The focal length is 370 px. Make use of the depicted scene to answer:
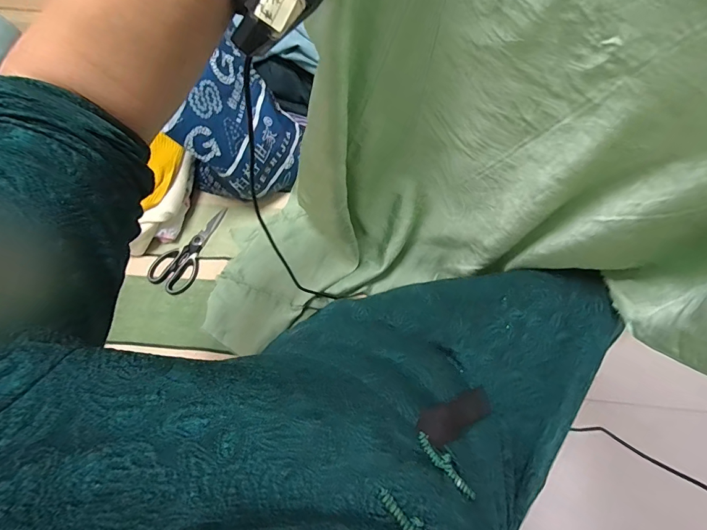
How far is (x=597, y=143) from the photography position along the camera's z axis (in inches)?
12.80

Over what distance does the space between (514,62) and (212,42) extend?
0.251 m

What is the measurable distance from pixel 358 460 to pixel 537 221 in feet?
1.170

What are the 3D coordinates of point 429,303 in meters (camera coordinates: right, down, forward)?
(0.103, 0.052, 0.507)

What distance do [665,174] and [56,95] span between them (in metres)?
0.466

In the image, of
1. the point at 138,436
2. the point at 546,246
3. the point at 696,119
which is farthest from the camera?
the point at 546,246

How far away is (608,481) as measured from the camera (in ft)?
3.573

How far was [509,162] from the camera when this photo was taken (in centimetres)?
42.0

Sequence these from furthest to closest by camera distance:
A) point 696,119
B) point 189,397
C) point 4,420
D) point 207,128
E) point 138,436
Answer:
1. point 207,128
2. point 696,119
3. point 189,397
4. point 138,436
5. point 4,420

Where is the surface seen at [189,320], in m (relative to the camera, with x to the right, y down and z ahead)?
(-0.292, 0.100, 0.666)

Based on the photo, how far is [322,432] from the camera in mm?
233

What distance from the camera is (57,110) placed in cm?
22.9

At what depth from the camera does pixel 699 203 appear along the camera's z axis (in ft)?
1.018

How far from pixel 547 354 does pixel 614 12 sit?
40.0 centimetres

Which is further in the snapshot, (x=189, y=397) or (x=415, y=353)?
(x=415, y=353)

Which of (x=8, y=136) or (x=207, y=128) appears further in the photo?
(x=207, y=128)

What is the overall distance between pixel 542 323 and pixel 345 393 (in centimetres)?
34.8

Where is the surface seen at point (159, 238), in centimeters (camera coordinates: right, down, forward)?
(-37.0, -5.0, 71.3)

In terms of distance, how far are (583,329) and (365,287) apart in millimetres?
340

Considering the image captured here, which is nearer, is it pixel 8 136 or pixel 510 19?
pixel 8 136

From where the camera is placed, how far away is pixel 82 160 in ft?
0.763

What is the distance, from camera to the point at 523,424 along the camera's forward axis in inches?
19.12

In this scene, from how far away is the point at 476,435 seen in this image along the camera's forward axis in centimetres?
39.4
